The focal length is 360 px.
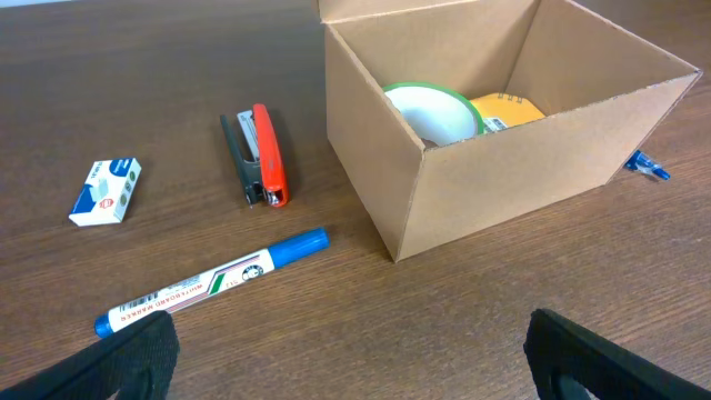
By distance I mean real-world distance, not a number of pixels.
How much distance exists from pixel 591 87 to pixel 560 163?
96 millimetres

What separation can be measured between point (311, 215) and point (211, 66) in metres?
0.229

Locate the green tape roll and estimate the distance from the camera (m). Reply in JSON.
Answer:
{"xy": [433, 111], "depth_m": 0.290}

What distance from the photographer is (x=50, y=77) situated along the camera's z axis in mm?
361

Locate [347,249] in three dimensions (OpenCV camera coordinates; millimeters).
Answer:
(-7, 33, 246)

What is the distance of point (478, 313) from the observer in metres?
0.220

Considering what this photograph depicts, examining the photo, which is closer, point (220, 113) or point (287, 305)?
point (287, 305)

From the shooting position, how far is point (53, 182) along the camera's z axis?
0.275 metres

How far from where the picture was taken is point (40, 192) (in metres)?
0.268

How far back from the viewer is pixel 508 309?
22.3 centimetres

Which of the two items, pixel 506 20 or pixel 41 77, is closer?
pixel 506 20

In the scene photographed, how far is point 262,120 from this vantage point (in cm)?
29.2

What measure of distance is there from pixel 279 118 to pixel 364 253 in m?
0.160

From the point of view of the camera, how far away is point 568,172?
0.796 feet

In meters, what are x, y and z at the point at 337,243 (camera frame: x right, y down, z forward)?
(-0.014, 0.030, 0.248)

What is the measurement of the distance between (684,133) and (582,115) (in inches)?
9.31

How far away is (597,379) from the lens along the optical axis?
70 mm

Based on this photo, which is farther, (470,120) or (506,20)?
(506,20)
